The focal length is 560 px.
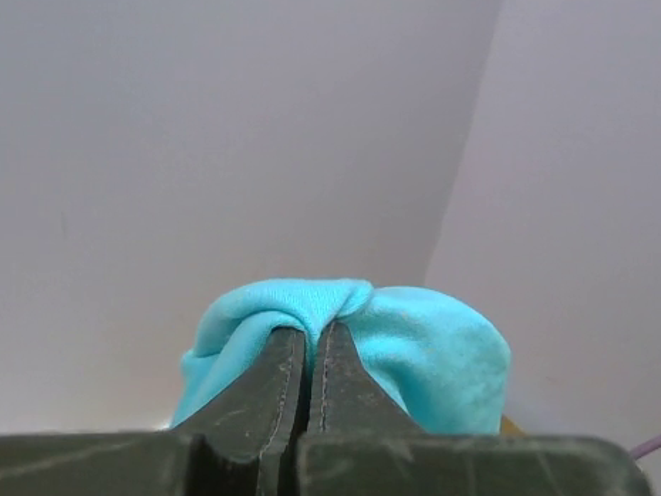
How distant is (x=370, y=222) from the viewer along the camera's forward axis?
2.513 ft

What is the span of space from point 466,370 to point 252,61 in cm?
44.6

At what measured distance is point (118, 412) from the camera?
667 millimetres

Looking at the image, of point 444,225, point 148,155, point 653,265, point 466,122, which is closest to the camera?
point 148,155

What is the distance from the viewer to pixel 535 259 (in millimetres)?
760

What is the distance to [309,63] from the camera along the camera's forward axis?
0.577 metres

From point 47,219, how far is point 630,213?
621 mm

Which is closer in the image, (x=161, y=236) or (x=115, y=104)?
(x=115, y=104)

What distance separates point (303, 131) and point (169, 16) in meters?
0.190

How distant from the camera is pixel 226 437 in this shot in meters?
0.073

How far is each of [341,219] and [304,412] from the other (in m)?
0.643

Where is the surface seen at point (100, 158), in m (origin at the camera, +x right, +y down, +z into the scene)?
(-0.203, -0.079, 0.495)

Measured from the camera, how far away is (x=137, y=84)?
0.482 metres

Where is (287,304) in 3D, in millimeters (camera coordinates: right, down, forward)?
(-10, 14, 135)

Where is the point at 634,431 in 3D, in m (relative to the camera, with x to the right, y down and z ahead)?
(0.394, 0.237, 0.700)

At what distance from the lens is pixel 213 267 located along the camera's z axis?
0.640m

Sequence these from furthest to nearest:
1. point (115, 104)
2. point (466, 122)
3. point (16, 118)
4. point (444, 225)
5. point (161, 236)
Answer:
point (444, 225) → point (466, 122) → point (161, 236) → point (115, 104) → point (16, 118)

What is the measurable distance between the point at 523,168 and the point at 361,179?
0.727 ft

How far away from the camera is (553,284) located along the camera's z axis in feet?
2.452

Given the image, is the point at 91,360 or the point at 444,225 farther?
the point at 444,225

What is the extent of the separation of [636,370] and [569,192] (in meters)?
0.238

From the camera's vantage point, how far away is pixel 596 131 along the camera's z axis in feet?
2.150

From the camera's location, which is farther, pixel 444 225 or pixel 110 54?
pixel 444 225
